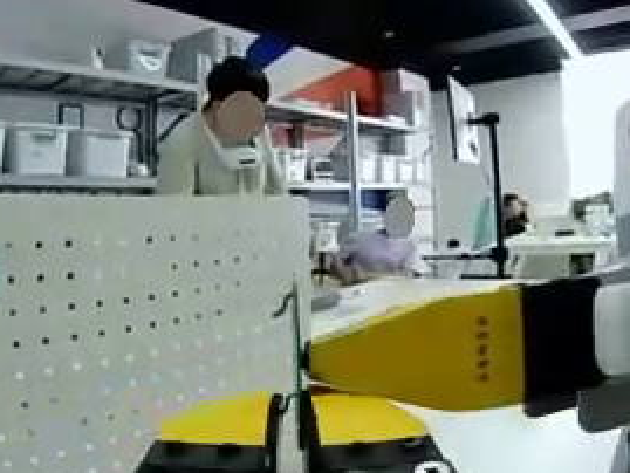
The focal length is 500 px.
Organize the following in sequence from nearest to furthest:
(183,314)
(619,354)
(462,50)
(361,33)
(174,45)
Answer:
1. (619,354)
2. (183,314)
3. (174,45)
4. (361,33)
5. (462,50)

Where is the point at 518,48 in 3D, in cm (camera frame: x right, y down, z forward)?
(235.2, -204.5, 499.1)

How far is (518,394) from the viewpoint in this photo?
0.09m

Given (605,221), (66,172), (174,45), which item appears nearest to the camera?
(66,172)

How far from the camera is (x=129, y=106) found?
3085mm

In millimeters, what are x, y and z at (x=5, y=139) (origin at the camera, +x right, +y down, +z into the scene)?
(-1454, -412, 1977)

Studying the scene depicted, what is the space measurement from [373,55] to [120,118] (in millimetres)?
2856

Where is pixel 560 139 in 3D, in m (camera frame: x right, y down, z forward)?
(2.870, -1.025, 5.175)

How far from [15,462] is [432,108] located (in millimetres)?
5761

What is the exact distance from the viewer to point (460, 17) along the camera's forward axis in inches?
164.55

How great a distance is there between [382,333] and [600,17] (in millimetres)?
5181

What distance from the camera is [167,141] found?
1669mm

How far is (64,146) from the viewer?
2170mm

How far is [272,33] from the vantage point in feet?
13.13

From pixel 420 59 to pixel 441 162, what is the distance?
119.2 cm

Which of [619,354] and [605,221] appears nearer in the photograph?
[619,354]

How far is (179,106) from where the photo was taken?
3.23 metres

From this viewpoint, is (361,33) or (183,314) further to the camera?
(361,33)

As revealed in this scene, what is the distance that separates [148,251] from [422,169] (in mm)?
4526

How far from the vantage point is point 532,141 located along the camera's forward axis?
5374 mm

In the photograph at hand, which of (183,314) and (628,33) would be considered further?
(628,33)

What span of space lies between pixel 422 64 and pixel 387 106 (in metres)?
0.79

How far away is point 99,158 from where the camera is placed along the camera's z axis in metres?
2.35
